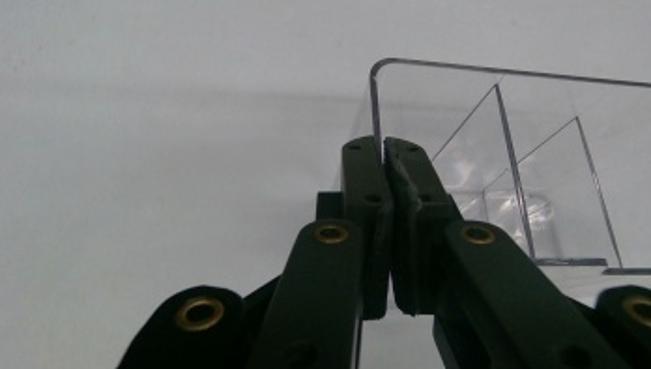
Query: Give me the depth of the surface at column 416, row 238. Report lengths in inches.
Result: 3.3 inches
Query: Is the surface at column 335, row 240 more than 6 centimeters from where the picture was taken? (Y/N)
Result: Y
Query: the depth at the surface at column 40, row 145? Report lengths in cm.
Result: 20.2 centimeters
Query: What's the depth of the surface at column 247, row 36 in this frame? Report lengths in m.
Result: 0.234 meters
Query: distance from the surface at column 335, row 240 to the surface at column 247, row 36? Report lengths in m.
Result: 0.191 meters
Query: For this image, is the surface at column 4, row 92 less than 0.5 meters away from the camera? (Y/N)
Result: Y
